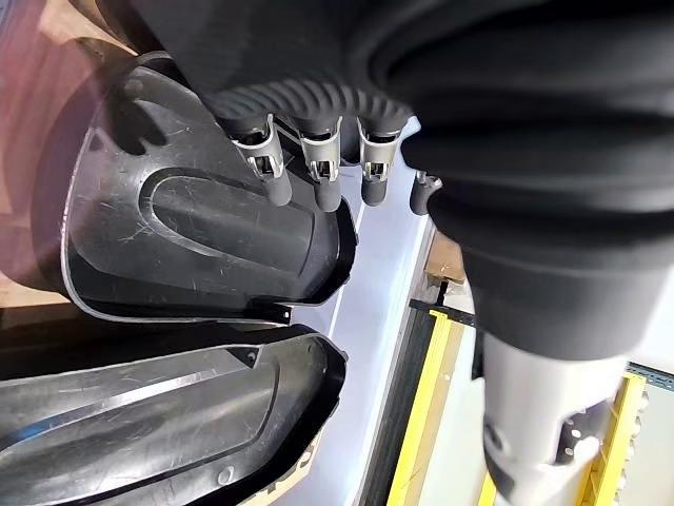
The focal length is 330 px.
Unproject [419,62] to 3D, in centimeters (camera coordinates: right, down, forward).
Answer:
(1.3, -3.5, 5.5)

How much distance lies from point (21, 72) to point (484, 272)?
262 mm

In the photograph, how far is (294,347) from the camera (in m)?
0.346

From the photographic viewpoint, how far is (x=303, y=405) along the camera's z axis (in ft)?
1.227

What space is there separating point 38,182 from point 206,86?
0.177m

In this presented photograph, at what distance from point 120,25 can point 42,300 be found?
0.184m

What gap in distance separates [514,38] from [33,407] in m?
0.272

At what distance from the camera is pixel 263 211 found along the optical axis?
343mm

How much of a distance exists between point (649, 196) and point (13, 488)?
1.019 ft

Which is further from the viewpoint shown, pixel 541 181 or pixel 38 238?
pixel 38 238

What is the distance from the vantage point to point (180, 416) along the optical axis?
26.2cm

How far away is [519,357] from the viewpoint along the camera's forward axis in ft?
0.207

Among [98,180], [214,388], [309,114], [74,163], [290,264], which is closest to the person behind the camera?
[309,114]

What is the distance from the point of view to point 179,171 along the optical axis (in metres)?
0.266

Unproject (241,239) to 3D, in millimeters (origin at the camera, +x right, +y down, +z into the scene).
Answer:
(-102, -31, 327)

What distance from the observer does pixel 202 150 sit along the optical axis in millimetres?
277

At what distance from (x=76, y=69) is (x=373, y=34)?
235mm

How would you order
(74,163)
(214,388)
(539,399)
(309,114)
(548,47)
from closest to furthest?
(548,47) < (539,399) < (309,114) < (74,163) < (214,388)

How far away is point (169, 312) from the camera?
26.9 centimetres

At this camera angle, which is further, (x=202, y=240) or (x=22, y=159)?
(x=202, y=240)

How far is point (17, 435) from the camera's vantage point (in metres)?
0.186

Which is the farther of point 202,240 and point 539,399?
point 202,240

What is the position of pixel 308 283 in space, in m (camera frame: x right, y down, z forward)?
(-0.047, 0.015, 0.420)
